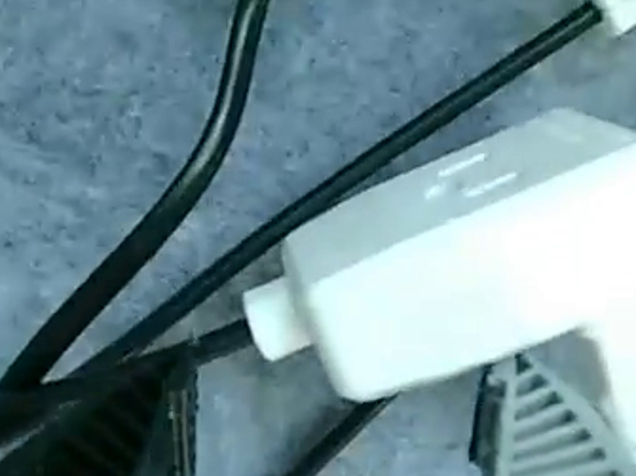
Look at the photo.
Q1. the depth at pixel (0,334)?
A) 0.146 meters
B) 0.231 meters
C) 0.368 meters
D) 0.585 meters
A1. A

Q2. the depth at pixel (196,251)?
A) 0.295 meters
B) 0.145 meters
A2. B

Q3. the depth at pixel (169,378)?
A) 0.118 meters
B) 0.167 meters
C) 0.083 meters
A3. A

Q4. the depth at pixel (519,177)?
A) 0.209 meters
B) 0.062 meters
C) 0.382 meters
D) 0.114 meters
A4. D

Q5. the depth at pixel (464,84)?
A) 0.142 meters
B) 0.279 meters
A5. A

Q6. the depth at pixel (547,143)?
A) 0.241 meters
B) 0.490 meters
C) 0.119 meters
A6. C

Q7. How far is pixel (549,255) from me, looking through this camera?
A) 0.048 meters
B) 0.073 meters
C) 0.112 meters
A7. C

